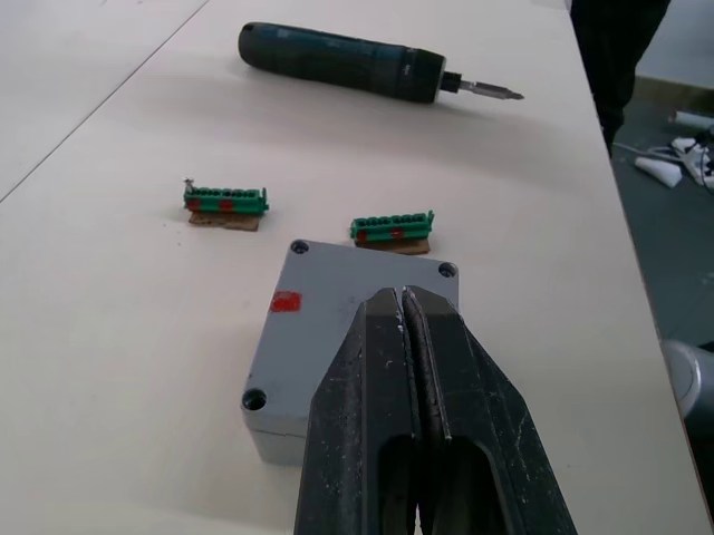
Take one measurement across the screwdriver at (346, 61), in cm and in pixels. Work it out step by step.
Physical span ≈ 21.6 cm
Endpoints: (239, 42), (521, 94)
Span in pixels = sqrt((521 - 239)^2 + (94 - 42)^2) = 287 px
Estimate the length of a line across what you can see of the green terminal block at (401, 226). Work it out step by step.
Physical span ≈ 4.2 cm
Endpoints: (350, 232), (431, 224)
Span in pixels = sqrt((431 - 350)^2 + (232 - 224)^2) = 81 px
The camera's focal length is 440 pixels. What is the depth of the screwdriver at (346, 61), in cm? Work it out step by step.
Depth = focal length * physical span / span in pixels = 440 * 21.6 / 287 = 33.1 cm
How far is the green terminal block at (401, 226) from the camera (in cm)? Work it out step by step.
Depth = focal length * physical span / span in pixels = 440 * 4.2 / 81 = 22.8 cm
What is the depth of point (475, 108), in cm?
32.8
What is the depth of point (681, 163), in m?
1.314
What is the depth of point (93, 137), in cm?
27.6
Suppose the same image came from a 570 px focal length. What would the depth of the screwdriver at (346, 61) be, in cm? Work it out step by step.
Depth = focal length * physical span / span in pixels = 570 * 21.6 / 287 = 42.9 cm
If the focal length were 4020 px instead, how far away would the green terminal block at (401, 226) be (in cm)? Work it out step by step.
Depth = focal length * physical span / span in pixels = 4020 * 4.2 / 81 = 208.4 cm
